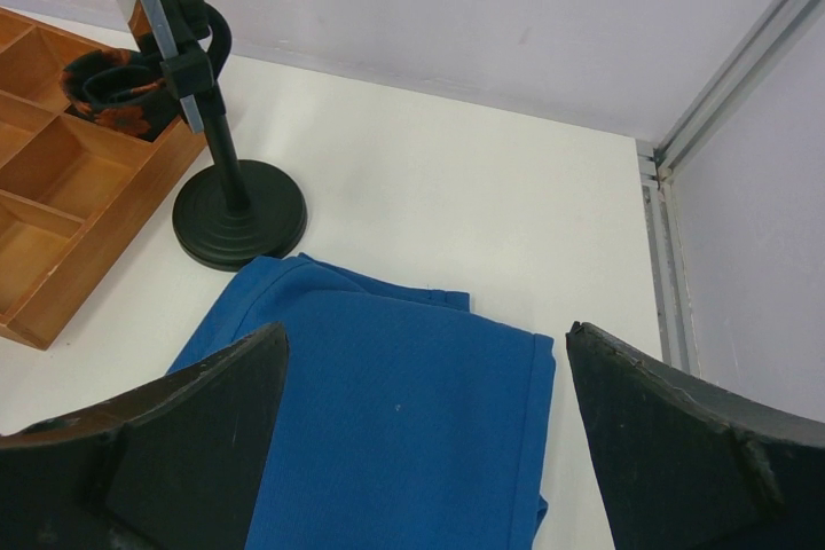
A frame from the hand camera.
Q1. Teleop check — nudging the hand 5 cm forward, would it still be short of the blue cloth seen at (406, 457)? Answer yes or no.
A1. No

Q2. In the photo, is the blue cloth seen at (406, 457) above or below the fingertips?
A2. Below

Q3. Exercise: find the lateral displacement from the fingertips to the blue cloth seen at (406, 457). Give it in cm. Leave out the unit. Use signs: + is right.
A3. -1.6

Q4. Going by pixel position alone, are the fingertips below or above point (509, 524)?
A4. Above

